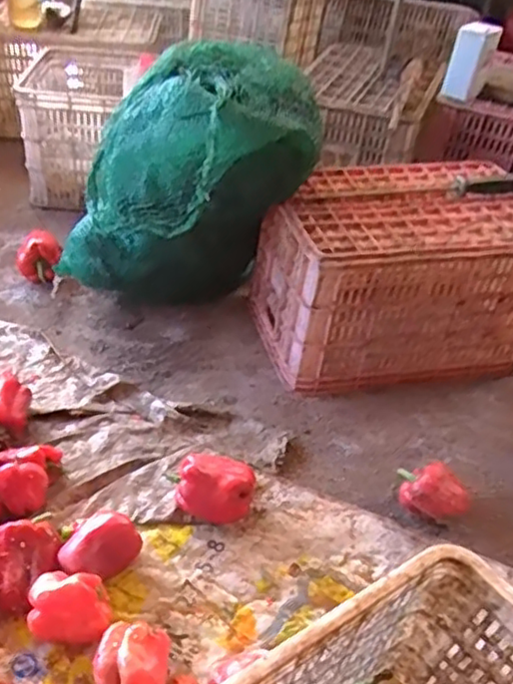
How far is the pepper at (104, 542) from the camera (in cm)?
96.2
